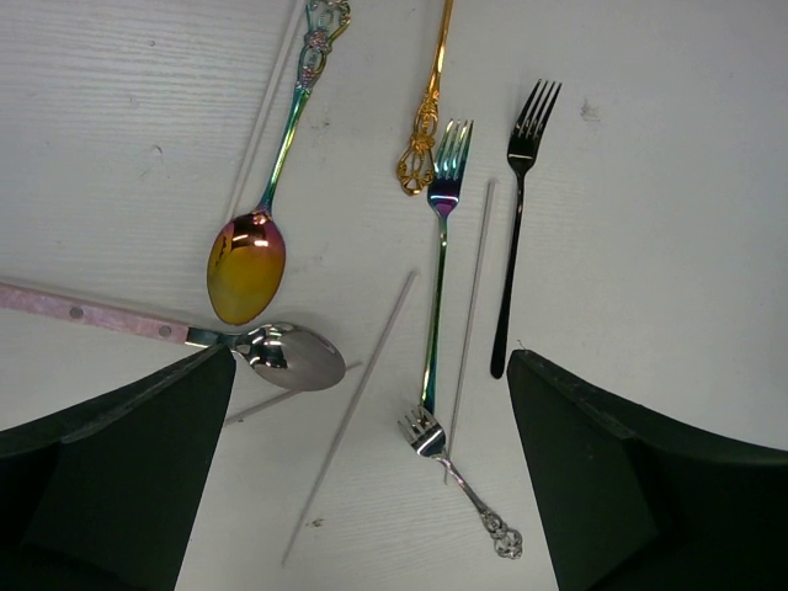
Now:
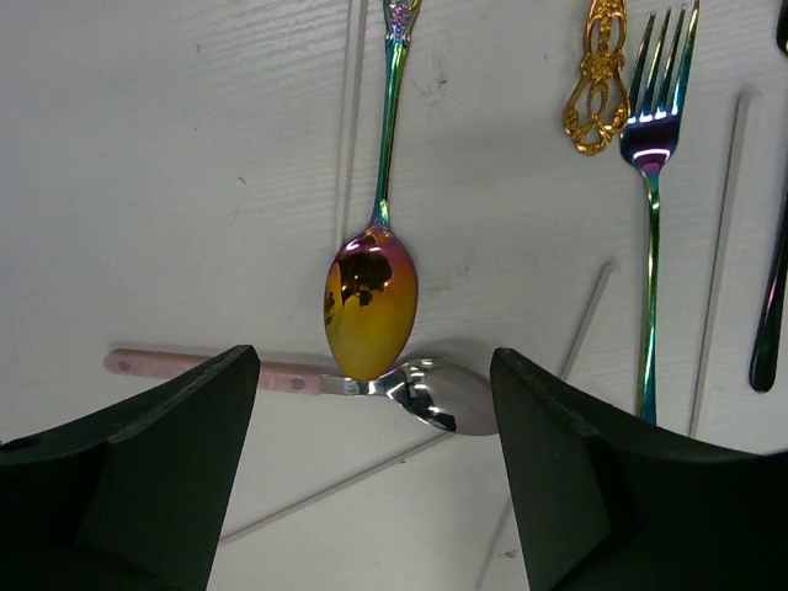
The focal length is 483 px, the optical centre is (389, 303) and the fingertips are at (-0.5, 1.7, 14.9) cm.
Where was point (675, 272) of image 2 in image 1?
[452, 286]
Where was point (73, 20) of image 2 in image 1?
out of view
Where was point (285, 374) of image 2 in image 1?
[154, 320]
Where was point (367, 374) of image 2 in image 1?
[238, 317]
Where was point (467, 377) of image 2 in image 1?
[316, 340]
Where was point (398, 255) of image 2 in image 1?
[276, 234]
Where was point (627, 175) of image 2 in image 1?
[429, 213]
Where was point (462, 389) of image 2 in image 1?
[310, 349]
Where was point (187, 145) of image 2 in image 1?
[118, 109]
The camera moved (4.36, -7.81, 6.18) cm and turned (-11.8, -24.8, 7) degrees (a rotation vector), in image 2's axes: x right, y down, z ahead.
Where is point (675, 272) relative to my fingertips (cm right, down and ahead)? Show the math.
In image 1: (452, 286)
Lens distortion: small
Without the rotation = (452, 286) rotated by (11.8, 24.8, -7) degrees = (690, 147)
Disparity in y = 147 - 272 = -125 px
Pixels from centre = 147 - 303 = -156 px
Depth = (focal length · move down - pixels from centre · move ahead) / disparity = (483 · (-7.81) - (-156) · 6.18) / (-125) = (-3772.23 - (-964.08)) / (-125) = -2808.15 / (-125) = 22.5 cm
Right of the camera ≈ 13.5 cm
Down from the camera ≈ -1.4 cm
Offset = (right, down, depth) - fingertips = (13.5, -1.4, 22.5) - (-0.5, 1.7, 14.9) = (14.0, -3.1, 7.6) cm
Between the fingers? no
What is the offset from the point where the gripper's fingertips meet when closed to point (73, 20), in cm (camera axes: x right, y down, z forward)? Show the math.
In image 1: out of view, so can't triangulate
Depth by eye ≈ 19.1 cm
Right of the camera ≈ -12.7 cm
Down from the camera ≈ -11.3 cm
Offset = (right, down, depth) - fingertips = (-12.7, -11.3, 19.1) - (-0.5, 1.7, 14.9) = (-12.2, -13.0, 4.2) cm
Between the fingers? no
